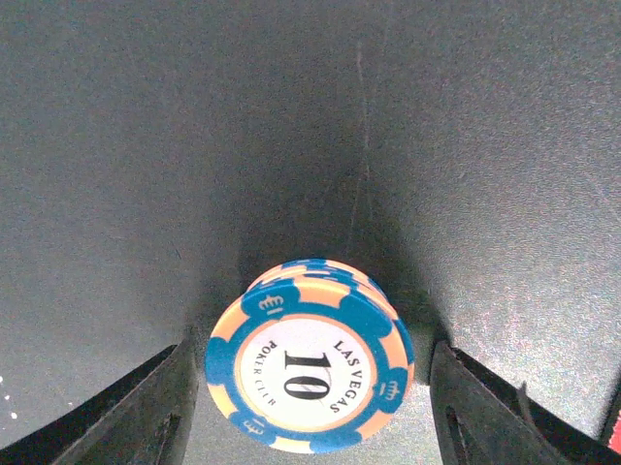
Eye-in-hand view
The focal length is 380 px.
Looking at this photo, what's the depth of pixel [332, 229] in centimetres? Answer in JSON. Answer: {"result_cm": 8}
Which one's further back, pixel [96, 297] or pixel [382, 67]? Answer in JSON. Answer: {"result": "pixel [96, 297]"}
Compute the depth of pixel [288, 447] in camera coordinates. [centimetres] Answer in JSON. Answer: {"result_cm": 8}
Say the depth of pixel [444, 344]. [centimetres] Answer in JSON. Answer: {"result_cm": 9}
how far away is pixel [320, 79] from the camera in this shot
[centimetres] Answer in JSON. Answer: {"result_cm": 7}
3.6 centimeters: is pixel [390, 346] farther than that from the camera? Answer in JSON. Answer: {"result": true}
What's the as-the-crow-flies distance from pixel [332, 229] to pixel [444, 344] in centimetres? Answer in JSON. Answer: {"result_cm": 4}
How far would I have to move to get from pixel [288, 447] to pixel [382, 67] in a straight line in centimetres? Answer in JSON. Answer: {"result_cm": 8}
